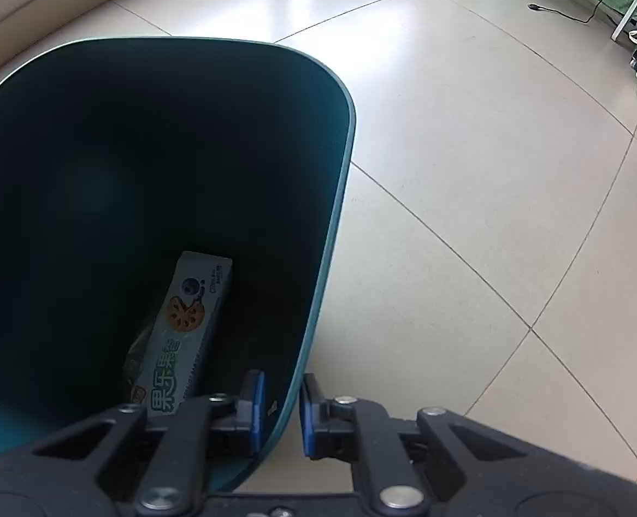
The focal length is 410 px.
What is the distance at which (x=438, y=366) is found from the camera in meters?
0.415

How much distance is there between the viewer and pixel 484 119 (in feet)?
1.994

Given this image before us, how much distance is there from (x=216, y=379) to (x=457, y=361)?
256 mm

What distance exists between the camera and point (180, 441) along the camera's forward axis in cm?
7.3

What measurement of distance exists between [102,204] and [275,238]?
129mm

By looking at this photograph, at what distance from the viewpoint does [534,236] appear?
0.508 m

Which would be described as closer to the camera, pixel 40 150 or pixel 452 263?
pixel 40 150

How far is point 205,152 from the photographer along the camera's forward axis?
0.798 ft

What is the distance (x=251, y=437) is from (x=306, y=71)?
0.492 feet

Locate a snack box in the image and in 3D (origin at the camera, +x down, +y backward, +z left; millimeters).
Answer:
(182, 328), at (59, -333, 116)

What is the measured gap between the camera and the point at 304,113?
18.9cm

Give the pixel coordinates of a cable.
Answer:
(565,12)

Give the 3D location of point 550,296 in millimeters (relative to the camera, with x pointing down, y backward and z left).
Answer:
(44, -467, -302)

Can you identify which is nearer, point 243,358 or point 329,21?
point 243,358

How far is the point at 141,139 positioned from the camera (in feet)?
0.774

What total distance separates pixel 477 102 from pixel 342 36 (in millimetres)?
273

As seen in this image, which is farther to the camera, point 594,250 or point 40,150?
point 594,250

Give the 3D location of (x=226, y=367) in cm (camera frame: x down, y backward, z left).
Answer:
(9.6, -34.4, 8.0)

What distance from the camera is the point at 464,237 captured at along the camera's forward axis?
0.494 metres
